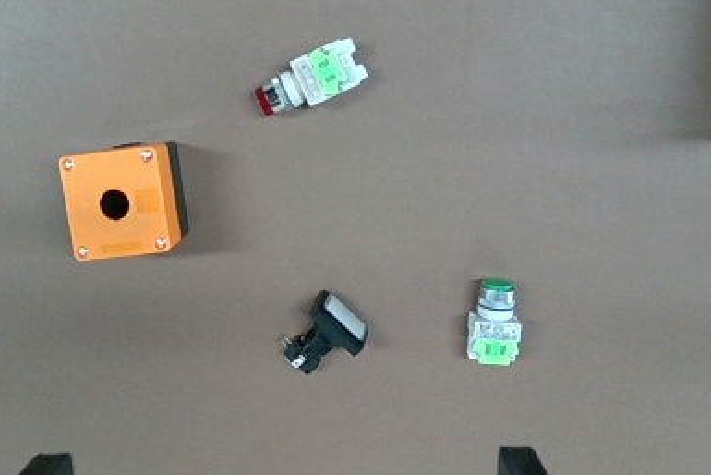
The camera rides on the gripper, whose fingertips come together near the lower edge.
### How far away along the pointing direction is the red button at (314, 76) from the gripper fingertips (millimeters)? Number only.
377

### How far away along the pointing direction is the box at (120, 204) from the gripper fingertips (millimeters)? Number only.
361

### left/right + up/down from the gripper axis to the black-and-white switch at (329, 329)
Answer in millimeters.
right by 4; down by 77

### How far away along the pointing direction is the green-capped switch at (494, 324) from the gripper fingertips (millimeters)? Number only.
387

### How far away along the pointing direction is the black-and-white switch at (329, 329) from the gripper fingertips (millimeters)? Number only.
384

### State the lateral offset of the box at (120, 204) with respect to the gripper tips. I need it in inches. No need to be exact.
left by 6

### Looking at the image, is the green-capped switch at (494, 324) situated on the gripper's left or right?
right

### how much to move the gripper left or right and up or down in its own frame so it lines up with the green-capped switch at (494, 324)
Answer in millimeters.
right by 132; down by 74

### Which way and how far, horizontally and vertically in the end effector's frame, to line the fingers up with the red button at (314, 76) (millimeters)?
left by 6; up by 115

